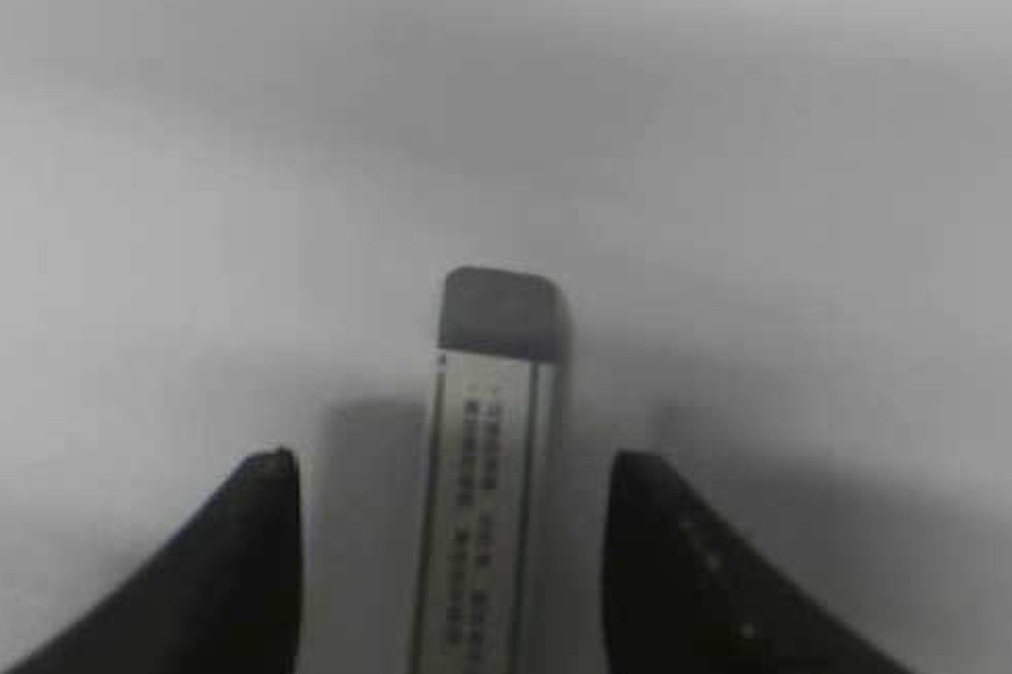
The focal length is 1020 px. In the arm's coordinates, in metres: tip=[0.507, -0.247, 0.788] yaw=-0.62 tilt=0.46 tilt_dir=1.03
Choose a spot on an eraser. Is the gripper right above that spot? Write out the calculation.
Eraser: pixel (482, 517)
Spot straight below the gripper: (449, 513)
Offset right in the picture ≈ 0.004 m
Offset up in the picture ≈ -0.001 m
Picture right, in the arm's axes = (cos(yaw), sin(yaw)) = (cos(-0.62), sin(-0.62)) = (0.814, -0.581)
Picture up, in the arm's axes = (-sin(yaw), cos(yaw)) = (0.581, 0.814)
Move = offset right · picture right + offset up · picture up = 0.004 · (0.814, -0.581) + (-0.001) · (0.581, 0.814) = (0.003, -0.003) m
New position = tip + move = (0.507, -0.247) + (0.003, -0.003) = (0.510, -0.250) m
Distance to move = √(0.003² + (-0.003)²) = 0.004 m
Lined up (within 0.02 m)? 0.004 < 0.02, so yes
